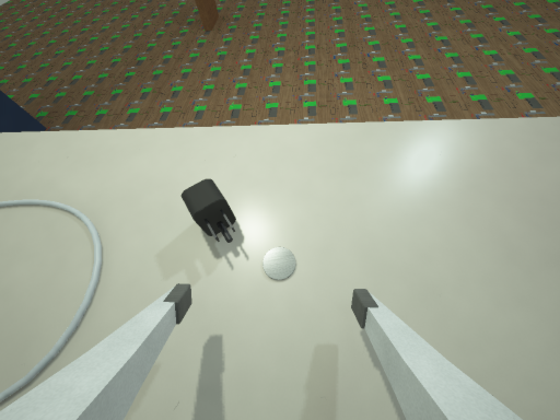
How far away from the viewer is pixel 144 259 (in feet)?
0.574

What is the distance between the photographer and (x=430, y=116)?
134.0 cm

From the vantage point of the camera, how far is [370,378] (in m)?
0.125

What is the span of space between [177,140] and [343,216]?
195 millimetres

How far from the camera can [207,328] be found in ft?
0.478

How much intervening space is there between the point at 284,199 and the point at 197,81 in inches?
79.24

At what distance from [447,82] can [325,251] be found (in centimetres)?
193.8

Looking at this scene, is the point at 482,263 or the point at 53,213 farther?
the point at 53,213

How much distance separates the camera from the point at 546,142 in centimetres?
19.7

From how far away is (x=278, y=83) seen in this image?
5.459ft

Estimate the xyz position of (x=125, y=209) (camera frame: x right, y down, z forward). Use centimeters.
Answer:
(-14.2, -0.1, 20.2)

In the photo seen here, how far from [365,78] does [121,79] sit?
2.028m

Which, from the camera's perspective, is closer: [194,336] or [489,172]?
[194,336]

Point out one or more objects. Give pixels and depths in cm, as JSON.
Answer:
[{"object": "coin", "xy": [279, 263], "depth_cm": 16.2}, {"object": "charger", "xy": [209, 209], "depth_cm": 15.3}]

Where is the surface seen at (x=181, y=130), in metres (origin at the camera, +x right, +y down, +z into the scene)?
(-0.113, -0.091, 0.252)

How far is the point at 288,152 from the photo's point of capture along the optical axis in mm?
220

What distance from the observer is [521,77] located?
4.753 feet
